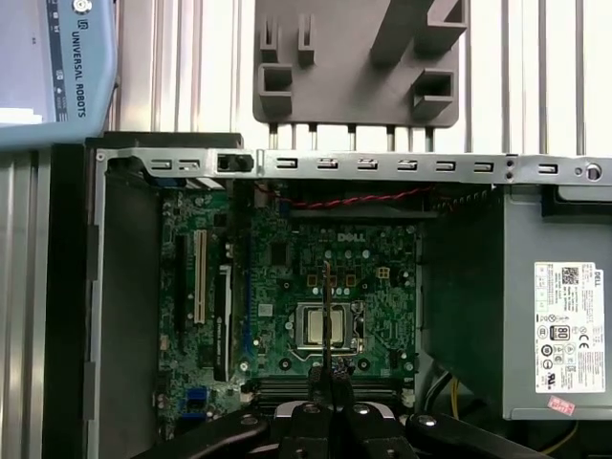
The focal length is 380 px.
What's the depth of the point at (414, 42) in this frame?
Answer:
37.8 cm
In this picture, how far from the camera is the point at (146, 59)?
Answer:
37.8 cm
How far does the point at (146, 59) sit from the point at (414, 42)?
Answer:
27.0 cm
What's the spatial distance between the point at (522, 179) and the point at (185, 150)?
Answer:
18.9 cm
